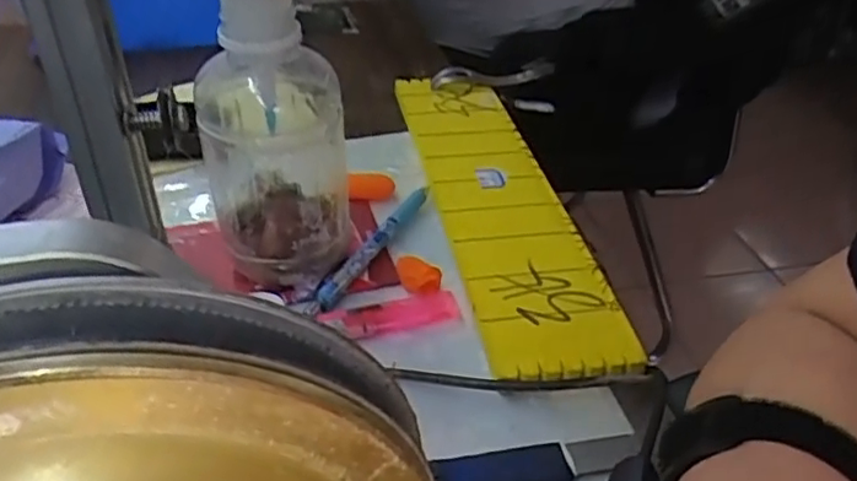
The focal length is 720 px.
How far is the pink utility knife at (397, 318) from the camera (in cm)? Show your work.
Edge pixels: (329, 326), (456, 302)
Physical span across the view ≈ 7.2 cm
Span in the image = sqrt((456 - 329)^2 + (326 - 302)^2) = 129 px
Distance = focal length * physical span / span in the image = 720 * 7.2 / 129 = 40.2 cm
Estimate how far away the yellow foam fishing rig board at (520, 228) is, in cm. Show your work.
Edge pixels: (474, 88), (573, 378)
Physical span across the view ≈ 21.0 cm
Span in the image = sqrt((573 - 474)^2 + (378 - 88)^2) = 306 px
Distance = focal length * physical span / span in the image = 720 * 21.0 / 306 = 49.4 cm
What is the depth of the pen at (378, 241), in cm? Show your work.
Edge pixels: (427, 193), (318, 305)
Physical span across the view ≈ 9.8 cm
Span in the image = sqrt((427 - 318)^2 + (305 - 193)^2) = 156 px
Distance = focal length * physical span / span in the image = 720 * 9.8 / 156 = 45.2 cm
